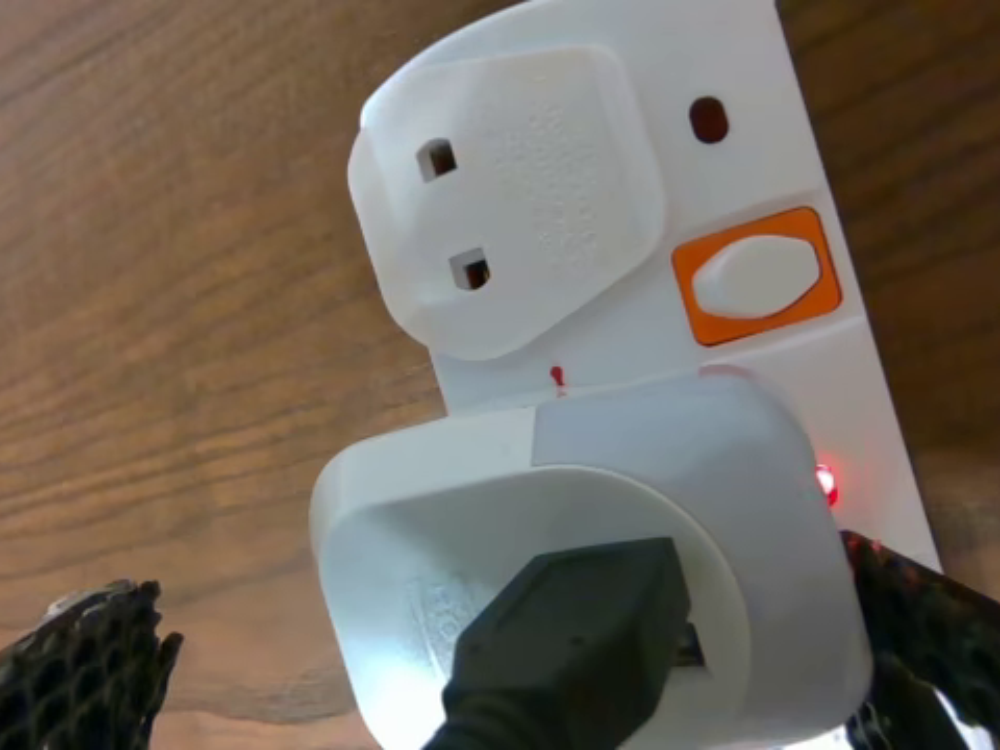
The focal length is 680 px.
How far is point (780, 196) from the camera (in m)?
0.095
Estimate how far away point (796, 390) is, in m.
0.097
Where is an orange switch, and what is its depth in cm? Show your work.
Location: (755, 276)
Opposite edges: (684, 298), (828, 256)
Apparent size = sqrt((828 - 684)**2 + (298 - 256)**2) = 150 px
Physical size ~ 2.1 cm
Depth = focal length * physical size / apparent size = 680 * 2.1 / 150 = 9.5 cm
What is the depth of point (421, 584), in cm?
8.5
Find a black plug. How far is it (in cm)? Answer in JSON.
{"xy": [580, 623], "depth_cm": 5.5}
